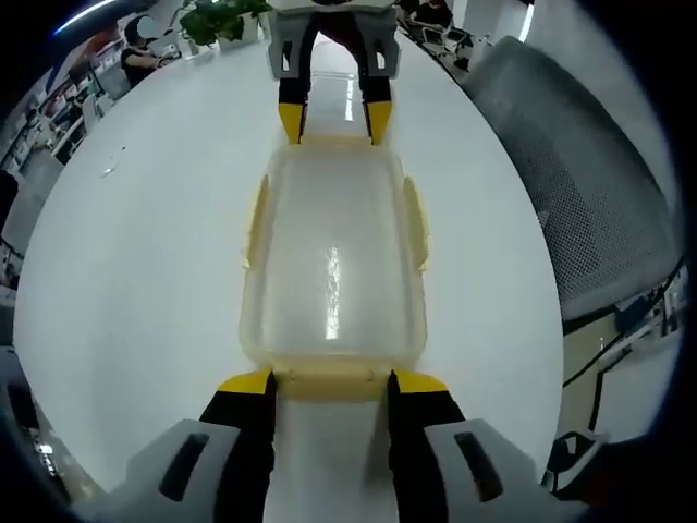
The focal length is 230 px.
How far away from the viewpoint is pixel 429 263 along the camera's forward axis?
0.15 m

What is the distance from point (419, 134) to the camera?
8.26 inches

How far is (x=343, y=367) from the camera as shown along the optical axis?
10.8 centimetres

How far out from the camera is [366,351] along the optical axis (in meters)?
0.11

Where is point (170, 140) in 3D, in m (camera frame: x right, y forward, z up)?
(-0.243, 0.220, 0.174)

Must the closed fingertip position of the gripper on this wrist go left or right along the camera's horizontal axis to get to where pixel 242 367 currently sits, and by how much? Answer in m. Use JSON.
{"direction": "left", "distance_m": 0.060}

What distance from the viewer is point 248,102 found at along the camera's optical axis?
24.0 centimetres

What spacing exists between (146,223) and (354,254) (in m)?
0.21

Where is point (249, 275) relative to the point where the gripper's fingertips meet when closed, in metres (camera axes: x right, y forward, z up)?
(-0.053, 0.005, 0.044)

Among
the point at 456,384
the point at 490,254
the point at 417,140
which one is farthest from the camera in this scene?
the point at 417,140

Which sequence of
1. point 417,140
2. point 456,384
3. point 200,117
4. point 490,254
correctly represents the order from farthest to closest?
point 200,117, point 417,140, point 490,254, point 456,384

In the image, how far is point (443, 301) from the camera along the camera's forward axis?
14.3 centimetres

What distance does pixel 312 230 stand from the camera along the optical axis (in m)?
0.14

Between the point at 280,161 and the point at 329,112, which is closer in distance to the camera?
the point at 280,161

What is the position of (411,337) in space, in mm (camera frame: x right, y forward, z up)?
(37, 119, -40)

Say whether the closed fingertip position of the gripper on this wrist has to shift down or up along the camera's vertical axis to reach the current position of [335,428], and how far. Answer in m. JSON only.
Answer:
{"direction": "down", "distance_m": 0.047}

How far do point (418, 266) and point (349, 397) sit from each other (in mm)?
86

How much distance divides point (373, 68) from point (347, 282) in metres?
0.16

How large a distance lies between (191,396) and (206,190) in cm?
17.2

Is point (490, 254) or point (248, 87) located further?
point (248, 87)

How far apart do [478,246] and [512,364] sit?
9.6 centimetres

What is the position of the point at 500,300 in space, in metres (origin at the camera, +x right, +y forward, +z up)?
(0.118, 0.143, -0.027)

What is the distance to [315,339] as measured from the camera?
0.12m

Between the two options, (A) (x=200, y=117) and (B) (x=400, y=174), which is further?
(A) (x=200, y=117)

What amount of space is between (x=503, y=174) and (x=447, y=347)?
198mm

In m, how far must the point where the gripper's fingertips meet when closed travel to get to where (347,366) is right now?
0.02

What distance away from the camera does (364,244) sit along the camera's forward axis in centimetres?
13.8
